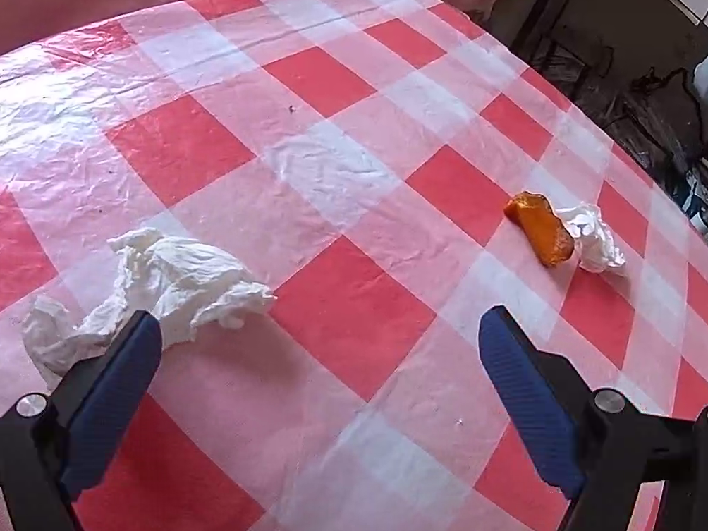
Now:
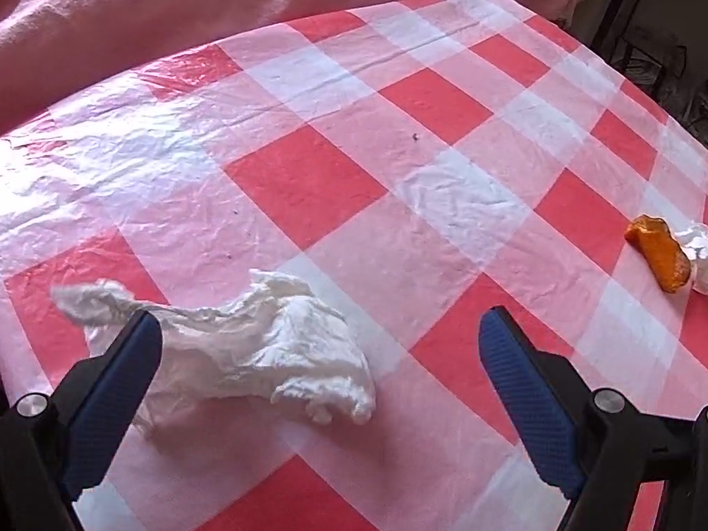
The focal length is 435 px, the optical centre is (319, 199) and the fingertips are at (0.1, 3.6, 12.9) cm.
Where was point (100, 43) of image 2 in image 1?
[11, 16]
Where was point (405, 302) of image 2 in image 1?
[260, 258]
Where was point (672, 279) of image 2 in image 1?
[552, 254]
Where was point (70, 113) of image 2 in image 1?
out of view
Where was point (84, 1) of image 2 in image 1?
out of view
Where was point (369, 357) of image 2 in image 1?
[221, 307]
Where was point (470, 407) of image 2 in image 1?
[319, 360]
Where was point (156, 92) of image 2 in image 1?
[55, 62]
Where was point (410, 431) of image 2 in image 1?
[259, 378]
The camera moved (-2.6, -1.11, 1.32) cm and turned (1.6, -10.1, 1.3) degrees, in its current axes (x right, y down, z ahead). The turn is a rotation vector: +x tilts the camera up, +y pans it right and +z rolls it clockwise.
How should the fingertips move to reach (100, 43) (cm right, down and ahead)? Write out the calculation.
In image 1: (11, 16)
Lens distortion: too large to triangulate
Depth: about 23.1 cm
Right of the camera: about -13.5 cm
Down from the camera: about -9.6 cm
Offset = (right, down, depth) - fingertips = (-13.5, -9.6, 23.1) - (0.1, 3.6, 12.9) = (-13.6, -13.2, 10.2) cm
If I closed now, would that point be between the fingertips? no
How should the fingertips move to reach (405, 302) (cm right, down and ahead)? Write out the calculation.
In image 1: (260, 258)
Lens distortion: small
Corrected for the turn = (260, 258) rotated by (-1.6, 10.1, -1.3) degrees = (338, 270)
Parallax in x = 338 - 405 = -67 px
Pixels from centre = 338 - 319 = 19 px
Depth = (focal length * move right - pixels from centre * move ahead) / parallax = (435 * (-2.6) - 19 * 1.32) / (-67) = (-1131 - 25.08) / (-67) = -1156.08 / (-67) = 17.3 cm
Right of the camera: about 3.6 cm
Down from the camera: about 4.2 cm
Offset = (right, down, depth) - fingertips = (3.6, 4.2, 17.3) - (0.1, 3.6, 12.9) = (3.5, 0.6, 4.4) cm
If I closed now, would that point be between the fingertips? no
